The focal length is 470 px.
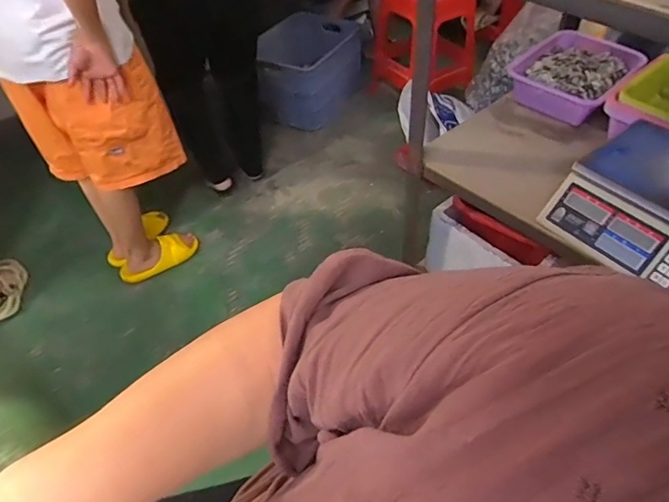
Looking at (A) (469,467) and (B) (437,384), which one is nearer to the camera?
(A) (469,467)

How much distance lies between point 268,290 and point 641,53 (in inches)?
46.01

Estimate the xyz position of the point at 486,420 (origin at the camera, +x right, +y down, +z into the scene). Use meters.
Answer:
(0.053, 0.059, 0.159)

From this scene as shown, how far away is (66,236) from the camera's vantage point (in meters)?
1.682

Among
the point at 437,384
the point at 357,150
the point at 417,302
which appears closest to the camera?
the point at 437,384

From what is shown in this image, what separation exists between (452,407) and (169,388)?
0.529ft

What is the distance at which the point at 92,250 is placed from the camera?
162.6 cm

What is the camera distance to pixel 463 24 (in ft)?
6.553

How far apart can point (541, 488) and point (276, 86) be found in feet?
6.335

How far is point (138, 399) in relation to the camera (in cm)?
25.1

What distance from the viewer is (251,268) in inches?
60.05

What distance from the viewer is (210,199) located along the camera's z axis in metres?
1.726

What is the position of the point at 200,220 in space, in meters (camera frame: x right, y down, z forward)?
(-0.474, -0.111, 1.750)

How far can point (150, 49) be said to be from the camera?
4.627ft

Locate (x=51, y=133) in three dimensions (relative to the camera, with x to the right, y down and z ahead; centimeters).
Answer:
(-67.6, -28.3, 121.4)

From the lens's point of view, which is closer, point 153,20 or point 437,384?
point 437,384

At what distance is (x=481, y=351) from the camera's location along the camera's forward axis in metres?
0.175

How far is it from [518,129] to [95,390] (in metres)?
1.196

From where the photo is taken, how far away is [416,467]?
0.166 meters

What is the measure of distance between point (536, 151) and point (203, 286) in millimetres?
1025

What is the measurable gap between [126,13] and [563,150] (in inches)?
46.42

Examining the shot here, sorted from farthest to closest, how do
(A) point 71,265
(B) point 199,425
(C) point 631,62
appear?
(A) point 71,265, (C) point 631,62, (B) point 199,425

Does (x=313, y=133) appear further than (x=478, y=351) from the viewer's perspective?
Yes
